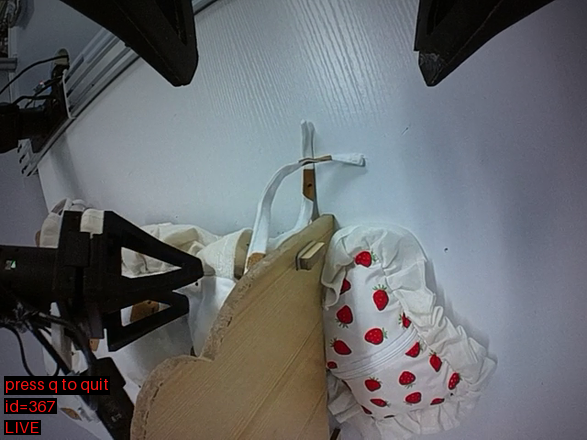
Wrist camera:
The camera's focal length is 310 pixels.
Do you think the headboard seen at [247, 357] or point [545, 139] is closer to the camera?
The headboard seen at [247, 357]

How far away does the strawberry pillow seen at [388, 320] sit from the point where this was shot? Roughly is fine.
About 0.27 meters

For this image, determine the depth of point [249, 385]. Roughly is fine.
About 0.17 meters

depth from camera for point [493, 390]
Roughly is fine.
About 0.29 meters

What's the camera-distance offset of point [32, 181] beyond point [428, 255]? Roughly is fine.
About 0.27 meters

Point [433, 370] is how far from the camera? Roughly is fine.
About 0.26 meters

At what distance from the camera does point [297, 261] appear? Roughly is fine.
About 0.23 meters

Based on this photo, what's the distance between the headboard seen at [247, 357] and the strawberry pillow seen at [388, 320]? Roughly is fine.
About 0.15 meters

